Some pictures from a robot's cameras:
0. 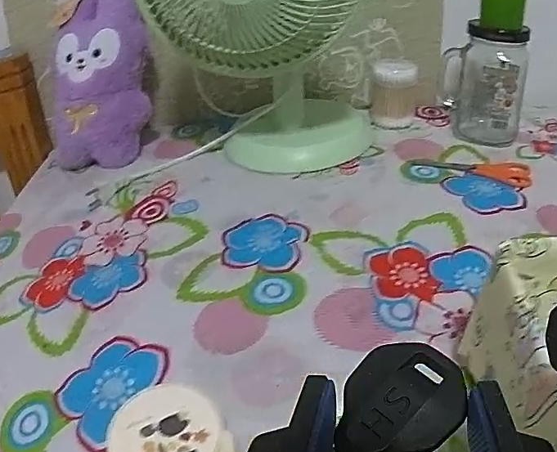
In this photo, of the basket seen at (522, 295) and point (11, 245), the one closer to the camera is the basket seen at (522, 295).
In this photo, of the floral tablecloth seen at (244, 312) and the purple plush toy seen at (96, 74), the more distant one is the purple plush toy.
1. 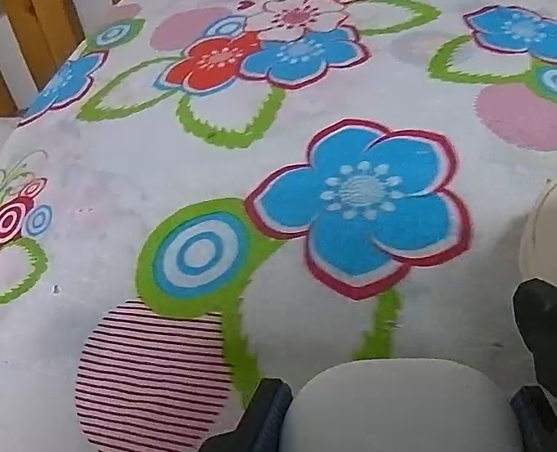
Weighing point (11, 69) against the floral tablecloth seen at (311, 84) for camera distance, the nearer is the floral tablecloth seen at (311, 84).
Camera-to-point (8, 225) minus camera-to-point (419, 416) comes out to 13.0 cm.
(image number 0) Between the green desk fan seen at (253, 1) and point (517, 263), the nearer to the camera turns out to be point (517, 263).
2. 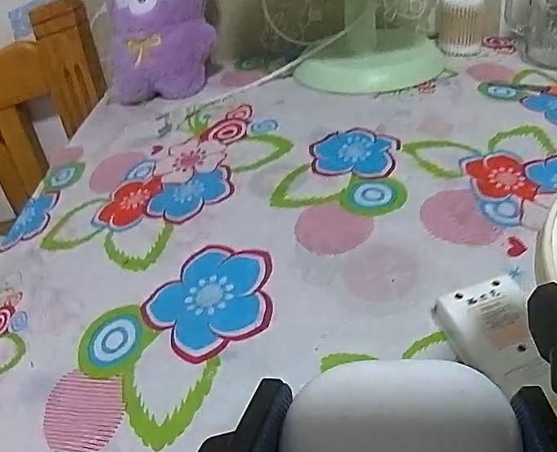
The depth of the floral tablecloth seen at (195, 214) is 38.2 cm.
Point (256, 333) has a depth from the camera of 27.9 cm.
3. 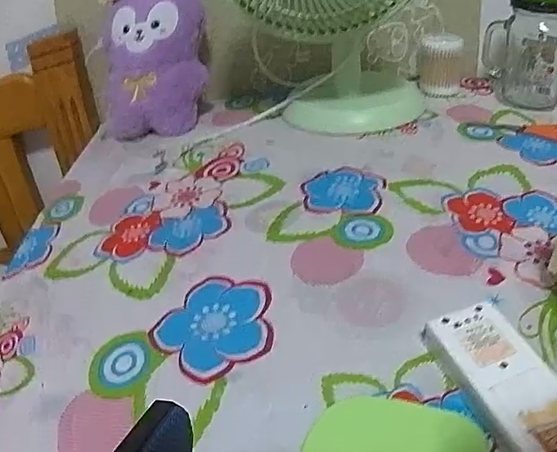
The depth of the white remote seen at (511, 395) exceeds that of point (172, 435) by 11.9 cm.
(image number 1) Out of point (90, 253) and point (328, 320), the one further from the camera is point (90, 253).
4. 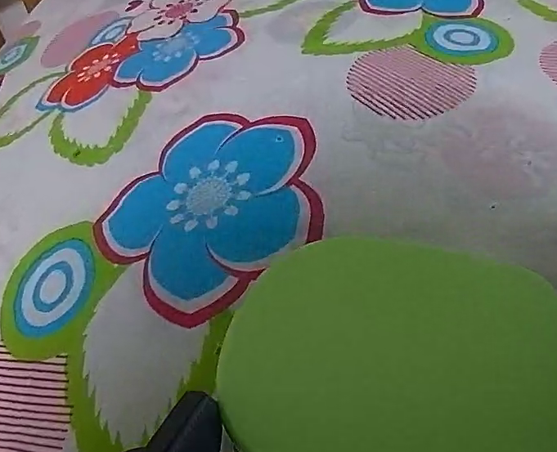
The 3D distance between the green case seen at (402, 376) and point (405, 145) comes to 9.5 cm.
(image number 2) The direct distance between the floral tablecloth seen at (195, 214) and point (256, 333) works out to 13.4 cm.
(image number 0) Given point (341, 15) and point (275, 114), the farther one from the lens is point (275, 114).
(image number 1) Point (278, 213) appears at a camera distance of 19.4 cm.
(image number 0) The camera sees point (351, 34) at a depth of 62.3 cm.
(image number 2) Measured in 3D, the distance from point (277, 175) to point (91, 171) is 20.2 cm.
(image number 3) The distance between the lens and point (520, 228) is 36.6 cm.
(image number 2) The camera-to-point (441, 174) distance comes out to 36.7 cm.
